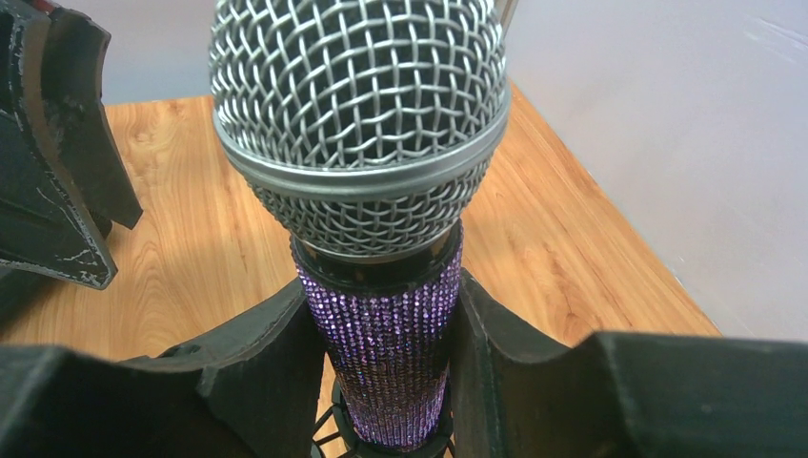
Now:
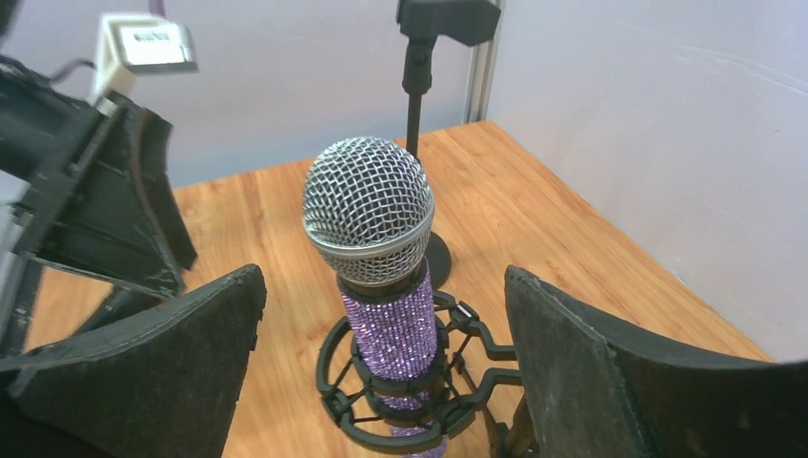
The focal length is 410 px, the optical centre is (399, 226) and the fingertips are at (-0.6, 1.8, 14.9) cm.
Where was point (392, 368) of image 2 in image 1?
[385, 422]
